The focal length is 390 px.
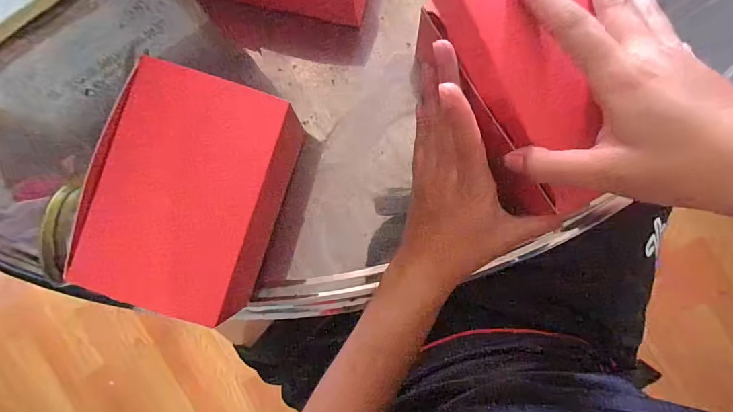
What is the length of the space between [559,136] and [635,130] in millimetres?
38

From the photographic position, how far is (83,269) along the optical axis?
234 mm

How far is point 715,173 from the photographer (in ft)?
0.568

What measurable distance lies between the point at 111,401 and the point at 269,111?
1.346m

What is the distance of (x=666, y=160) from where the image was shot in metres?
0.181

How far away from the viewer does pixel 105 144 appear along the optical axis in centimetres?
24.0

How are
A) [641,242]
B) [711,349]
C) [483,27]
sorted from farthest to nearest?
[711,349]
[641,242]
[483,27]

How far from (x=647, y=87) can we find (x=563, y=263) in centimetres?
29.0

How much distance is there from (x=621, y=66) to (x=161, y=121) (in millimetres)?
249

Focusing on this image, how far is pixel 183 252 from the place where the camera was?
0.238 m

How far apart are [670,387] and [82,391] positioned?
169.3 cm

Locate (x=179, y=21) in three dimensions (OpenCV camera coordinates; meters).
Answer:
(-0.190, -0.186, 0.397)

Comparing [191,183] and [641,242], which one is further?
[641,242]

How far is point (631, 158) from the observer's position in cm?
19.0

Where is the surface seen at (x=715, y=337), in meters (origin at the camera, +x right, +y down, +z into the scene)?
(0.900, 0.340, 1.031)

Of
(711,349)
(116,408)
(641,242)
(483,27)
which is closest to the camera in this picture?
(483,27)

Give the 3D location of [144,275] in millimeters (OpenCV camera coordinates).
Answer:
(-135, 43, 233)

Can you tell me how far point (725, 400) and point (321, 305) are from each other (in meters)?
1.220

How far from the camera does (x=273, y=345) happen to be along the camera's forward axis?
1.408ft

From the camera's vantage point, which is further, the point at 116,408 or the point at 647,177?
the point at 116,408

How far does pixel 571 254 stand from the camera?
0.428 m

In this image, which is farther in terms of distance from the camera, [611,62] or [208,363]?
[208,363]

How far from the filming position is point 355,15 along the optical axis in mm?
319
